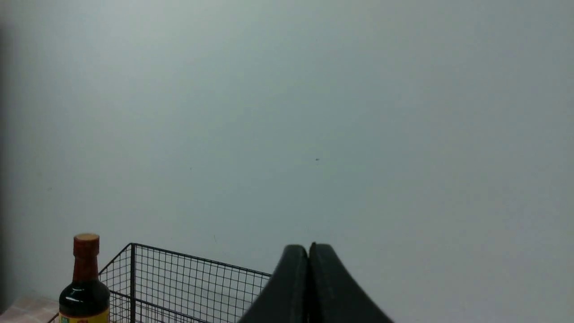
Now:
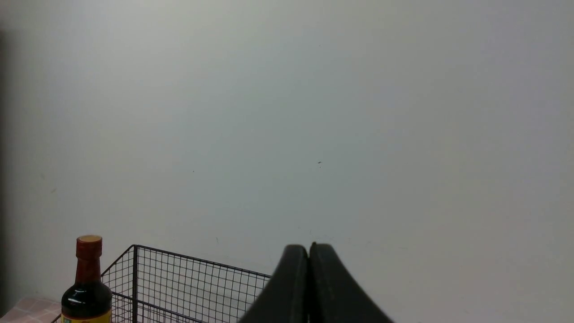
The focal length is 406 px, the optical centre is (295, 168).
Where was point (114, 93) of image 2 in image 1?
[111, 91]
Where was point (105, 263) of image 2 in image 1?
[102, 261]
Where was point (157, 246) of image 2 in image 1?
[154, 245]
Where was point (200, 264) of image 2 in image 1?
[197, 263]
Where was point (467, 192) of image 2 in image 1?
[463, 189]
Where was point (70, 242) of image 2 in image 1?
[67, 241]
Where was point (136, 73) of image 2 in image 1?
[133, 71]
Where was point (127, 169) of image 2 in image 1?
[124, 168]
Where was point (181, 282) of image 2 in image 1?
[179, 281]
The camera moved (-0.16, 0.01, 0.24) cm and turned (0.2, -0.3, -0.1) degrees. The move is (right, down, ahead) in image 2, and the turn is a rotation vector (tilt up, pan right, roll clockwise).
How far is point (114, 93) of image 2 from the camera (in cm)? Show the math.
In image 1: (111, 91)
Lens distortion: small
Without the rotation = (111, 91) rotated by (-0.2, 0.3, 0.1) degrees = (114, 92)
Parallax in y = 92 - 93 = -1 px, too small to triangulate
Depth by eye ~ 88.0 cm
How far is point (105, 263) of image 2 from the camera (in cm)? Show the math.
In image 1: (102, 261)
Lens distortion: small
Without the rotation = (102, 261) rotated by (-0.2, 0.3, 0.1) degrees = (104, 262)
Parallax in x = 104 - 105 = -1 px, too small to triangulate
Depth by eye ~ 94.6 cm
